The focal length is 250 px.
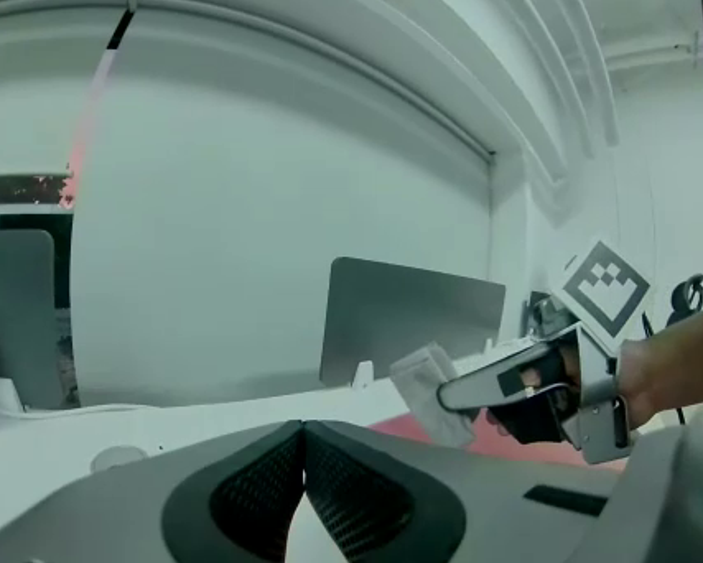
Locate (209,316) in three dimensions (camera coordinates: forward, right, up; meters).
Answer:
(0.532, -0.339, -0.084)

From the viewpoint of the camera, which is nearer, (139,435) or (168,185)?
(139,435)

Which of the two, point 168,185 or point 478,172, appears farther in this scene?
point 478,172

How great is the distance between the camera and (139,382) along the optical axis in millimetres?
424

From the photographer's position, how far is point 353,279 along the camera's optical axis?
1.436 feet

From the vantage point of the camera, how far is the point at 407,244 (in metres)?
0.94

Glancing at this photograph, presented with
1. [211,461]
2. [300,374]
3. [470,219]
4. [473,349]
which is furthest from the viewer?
[470,219]

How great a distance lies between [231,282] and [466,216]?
3.718 feet

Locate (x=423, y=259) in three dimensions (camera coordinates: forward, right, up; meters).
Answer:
(1.012, 0.291, 0.090)

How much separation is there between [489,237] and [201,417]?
155.6 centimetres

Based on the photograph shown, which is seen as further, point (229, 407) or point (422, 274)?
point (422, 274)

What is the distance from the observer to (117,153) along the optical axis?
0.38m

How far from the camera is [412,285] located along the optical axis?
54.0 centimetres

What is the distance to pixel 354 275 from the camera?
0.44 m

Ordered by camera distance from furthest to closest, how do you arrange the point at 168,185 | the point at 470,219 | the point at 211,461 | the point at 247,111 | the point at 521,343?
the point at 470,219, the point at 521,343, the point at 247,111, the point at 168,185, the point at 211,461

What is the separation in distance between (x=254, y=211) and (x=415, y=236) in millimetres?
622

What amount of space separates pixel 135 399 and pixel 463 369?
2.834 feet

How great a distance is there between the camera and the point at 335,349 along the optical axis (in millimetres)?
430

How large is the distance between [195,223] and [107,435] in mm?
468

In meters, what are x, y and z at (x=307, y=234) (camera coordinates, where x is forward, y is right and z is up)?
(0.685, -0.122, 0.133)

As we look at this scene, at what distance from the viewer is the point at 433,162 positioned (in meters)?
1.03

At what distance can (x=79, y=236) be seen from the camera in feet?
1.11

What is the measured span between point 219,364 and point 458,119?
142.9 cm
